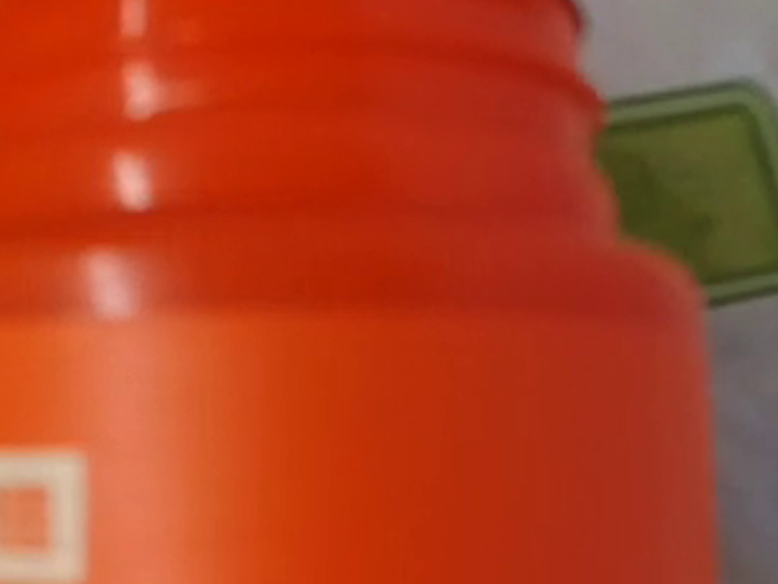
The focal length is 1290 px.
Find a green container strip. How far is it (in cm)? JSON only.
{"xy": [711, 175], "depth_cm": 16.1}
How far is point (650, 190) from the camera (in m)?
0.160
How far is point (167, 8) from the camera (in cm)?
5.8
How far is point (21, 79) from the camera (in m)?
0.062
